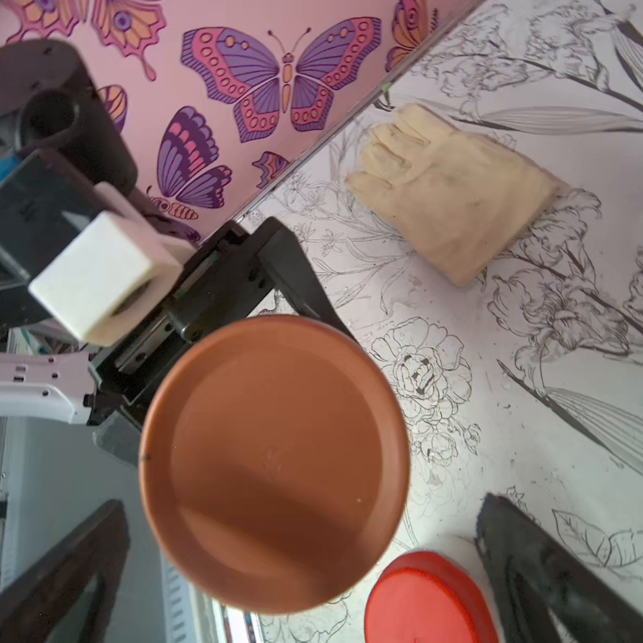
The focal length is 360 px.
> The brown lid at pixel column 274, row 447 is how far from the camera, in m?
0.108m
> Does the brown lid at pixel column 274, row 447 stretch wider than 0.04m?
yes
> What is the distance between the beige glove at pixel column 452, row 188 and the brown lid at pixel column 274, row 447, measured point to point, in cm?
39.2cm
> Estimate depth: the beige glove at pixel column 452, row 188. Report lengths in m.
0.411m
